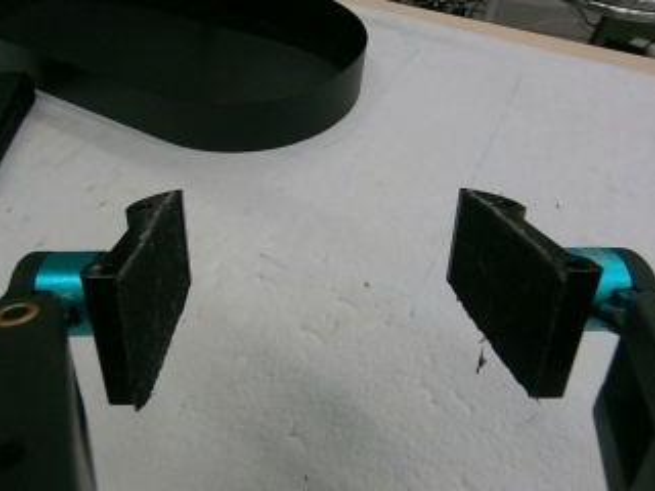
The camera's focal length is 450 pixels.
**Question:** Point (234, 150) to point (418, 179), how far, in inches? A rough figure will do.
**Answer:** 4 inches.

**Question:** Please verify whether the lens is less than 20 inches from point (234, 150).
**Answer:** Yes.

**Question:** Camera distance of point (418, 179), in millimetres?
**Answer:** 233 millimetres.

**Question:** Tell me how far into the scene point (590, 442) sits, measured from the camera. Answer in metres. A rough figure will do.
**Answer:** 0.15 metres.

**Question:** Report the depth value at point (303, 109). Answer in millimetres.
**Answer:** 230 millimetres.

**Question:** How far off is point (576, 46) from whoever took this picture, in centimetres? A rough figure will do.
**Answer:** 35 centimetres.

